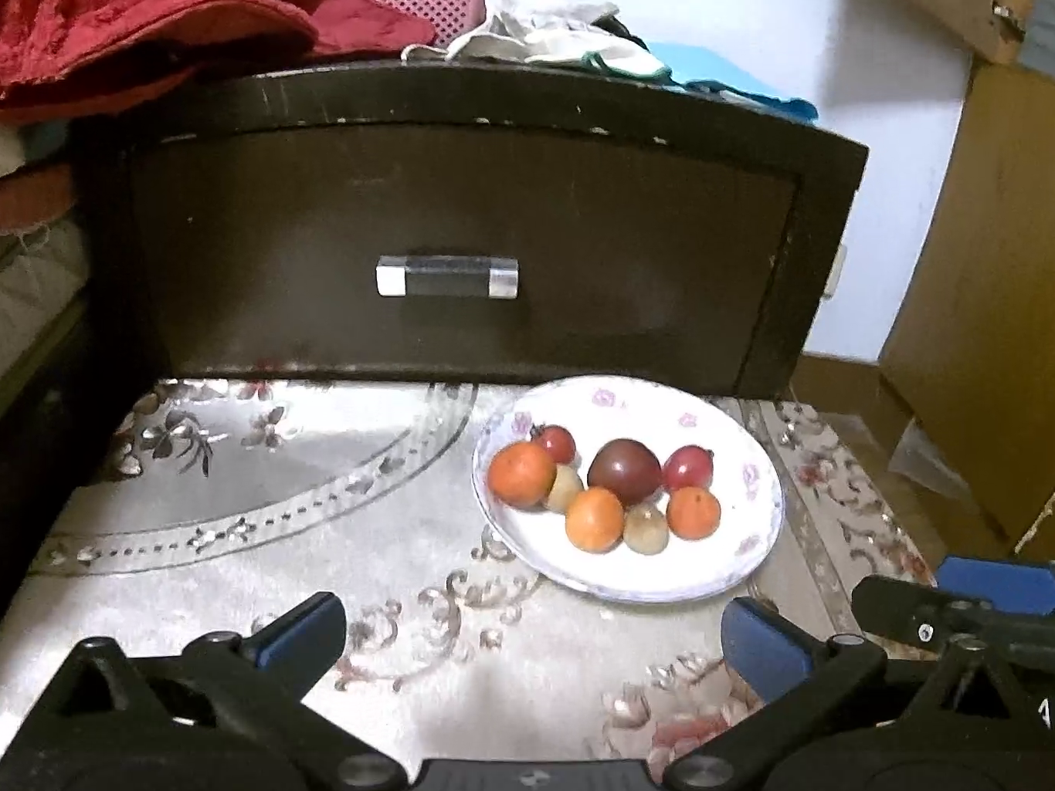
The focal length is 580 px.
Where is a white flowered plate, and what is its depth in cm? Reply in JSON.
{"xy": [603, 409], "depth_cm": 38.8}
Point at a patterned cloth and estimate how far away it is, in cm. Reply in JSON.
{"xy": [229, 503], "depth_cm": 31.9}
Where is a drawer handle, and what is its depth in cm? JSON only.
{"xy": [479, 277], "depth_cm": 34.7}
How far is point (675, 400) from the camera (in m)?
0.382
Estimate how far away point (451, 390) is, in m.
0.410
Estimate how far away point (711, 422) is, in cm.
37.0
